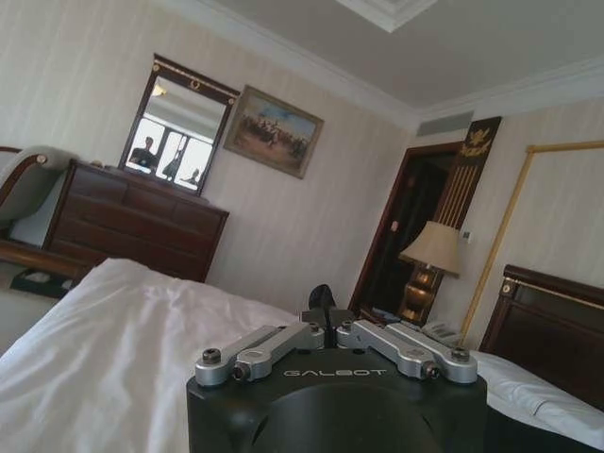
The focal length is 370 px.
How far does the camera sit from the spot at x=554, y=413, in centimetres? 143.0 centimetres
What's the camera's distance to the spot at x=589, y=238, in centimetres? 192.2 centimetres
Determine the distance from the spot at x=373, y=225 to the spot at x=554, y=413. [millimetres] 2606 millimetres
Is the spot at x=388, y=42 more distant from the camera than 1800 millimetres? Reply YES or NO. YES
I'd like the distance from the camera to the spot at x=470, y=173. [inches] 113.1 inches
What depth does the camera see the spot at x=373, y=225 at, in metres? 3.906 metres
